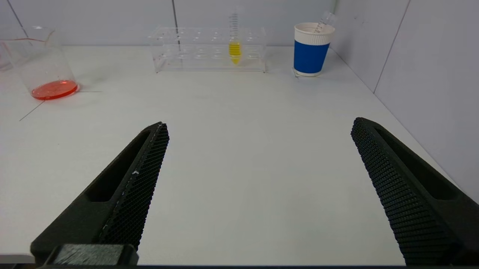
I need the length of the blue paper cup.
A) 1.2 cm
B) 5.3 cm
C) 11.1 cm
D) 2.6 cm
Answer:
C
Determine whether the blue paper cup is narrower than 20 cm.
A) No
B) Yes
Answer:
B
